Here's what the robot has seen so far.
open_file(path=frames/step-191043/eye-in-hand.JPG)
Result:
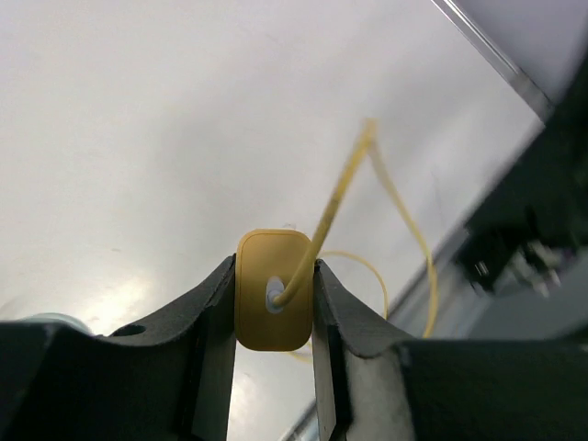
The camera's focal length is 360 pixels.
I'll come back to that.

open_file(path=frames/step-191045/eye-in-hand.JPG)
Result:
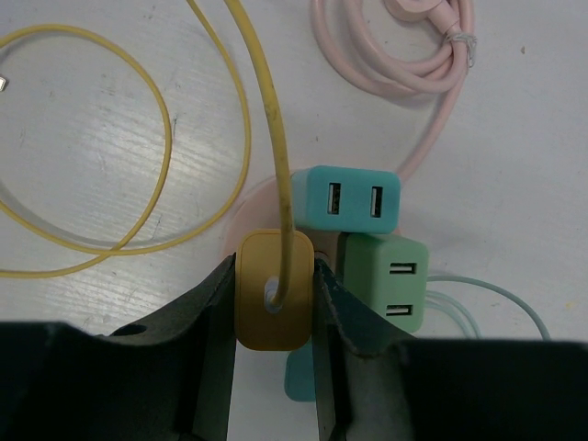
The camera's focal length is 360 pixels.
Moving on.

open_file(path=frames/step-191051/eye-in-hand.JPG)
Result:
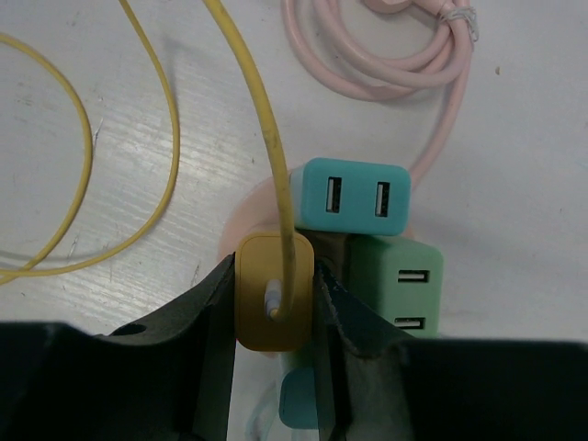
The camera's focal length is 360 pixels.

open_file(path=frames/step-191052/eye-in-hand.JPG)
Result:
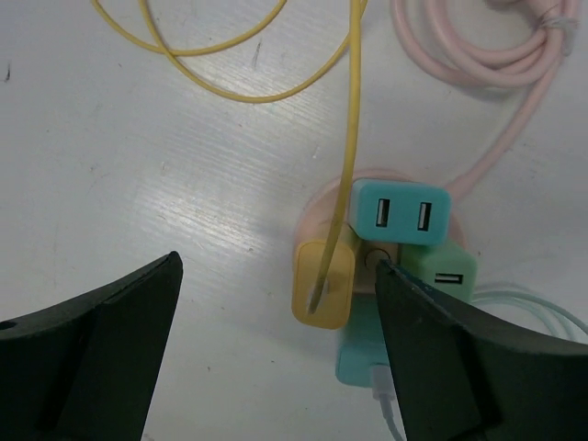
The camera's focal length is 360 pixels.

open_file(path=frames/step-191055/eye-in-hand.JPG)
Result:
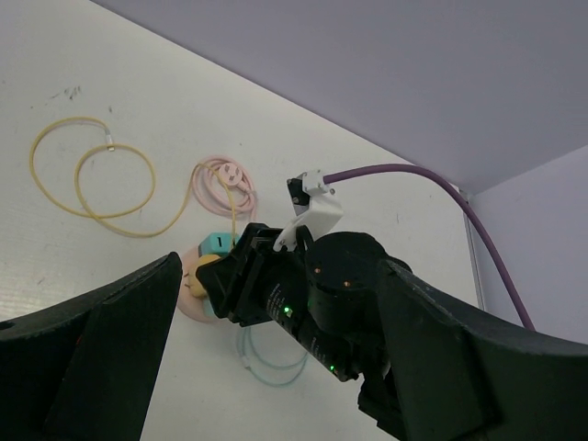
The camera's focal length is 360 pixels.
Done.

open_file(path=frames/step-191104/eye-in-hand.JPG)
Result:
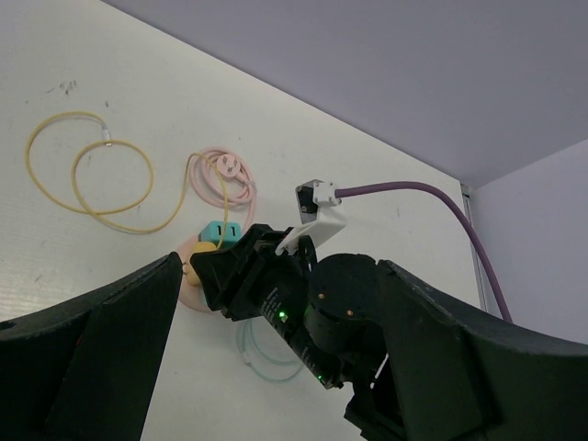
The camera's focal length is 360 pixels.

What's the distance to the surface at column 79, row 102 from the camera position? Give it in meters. 0.472 meters
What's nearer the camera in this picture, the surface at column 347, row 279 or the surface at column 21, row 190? The surface at column 347, row 279
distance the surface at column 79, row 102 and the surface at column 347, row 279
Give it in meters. 0.435 meters
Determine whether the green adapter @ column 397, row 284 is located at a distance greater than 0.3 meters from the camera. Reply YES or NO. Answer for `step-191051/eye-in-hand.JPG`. NO
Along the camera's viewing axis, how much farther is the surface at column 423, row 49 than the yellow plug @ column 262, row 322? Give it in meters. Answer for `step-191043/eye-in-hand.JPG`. 0.469 meters
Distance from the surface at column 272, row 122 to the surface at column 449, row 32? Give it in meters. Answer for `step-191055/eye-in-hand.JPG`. 0.318 meters
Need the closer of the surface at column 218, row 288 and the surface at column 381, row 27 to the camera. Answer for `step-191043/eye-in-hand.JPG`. The surface at column 218, row 288
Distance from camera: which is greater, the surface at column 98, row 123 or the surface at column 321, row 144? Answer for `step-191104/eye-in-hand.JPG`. The surface at column 321, row 144
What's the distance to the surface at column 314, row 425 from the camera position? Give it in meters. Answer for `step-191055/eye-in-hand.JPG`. 0.498 meters
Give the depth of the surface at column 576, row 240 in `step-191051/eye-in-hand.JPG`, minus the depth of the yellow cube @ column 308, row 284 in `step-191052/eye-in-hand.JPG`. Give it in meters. 0.057 meters
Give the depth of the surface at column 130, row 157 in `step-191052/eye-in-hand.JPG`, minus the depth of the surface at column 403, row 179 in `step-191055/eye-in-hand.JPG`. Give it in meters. -0.576 meters
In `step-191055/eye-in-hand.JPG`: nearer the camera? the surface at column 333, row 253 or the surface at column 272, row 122 The surface at column 333, row 253
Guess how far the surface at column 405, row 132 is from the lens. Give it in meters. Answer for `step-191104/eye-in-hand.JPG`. 0.778 meters
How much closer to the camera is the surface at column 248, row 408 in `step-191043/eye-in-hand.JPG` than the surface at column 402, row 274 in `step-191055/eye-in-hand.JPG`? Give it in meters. 0.057 meters
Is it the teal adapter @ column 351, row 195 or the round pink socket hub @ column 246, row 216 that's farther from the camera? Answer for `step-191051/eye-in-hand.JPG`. The round pink socket hub
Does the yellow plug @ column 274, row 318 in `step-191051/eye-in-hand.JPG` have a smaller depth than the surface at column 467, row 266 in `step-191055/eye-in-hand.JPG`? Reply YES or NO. YES
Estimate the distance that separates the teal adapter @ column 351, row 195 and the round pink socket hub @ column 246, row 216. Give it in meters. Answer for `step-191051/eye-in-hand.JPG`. 0.079 meters
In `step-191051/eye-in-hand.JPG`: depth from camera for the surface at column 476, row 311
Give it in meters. 0.217 meters
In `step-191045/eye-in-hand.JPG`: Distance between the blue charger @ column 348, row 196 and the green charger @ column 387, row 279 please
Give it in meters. 0.038 meters
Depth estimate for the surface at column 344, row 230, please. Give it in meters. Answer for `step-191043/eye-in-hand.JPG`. 0.465 meters
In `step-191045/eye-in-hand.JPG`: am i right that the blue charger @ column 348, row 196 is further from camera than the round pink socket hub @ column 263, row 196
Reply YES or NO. NO
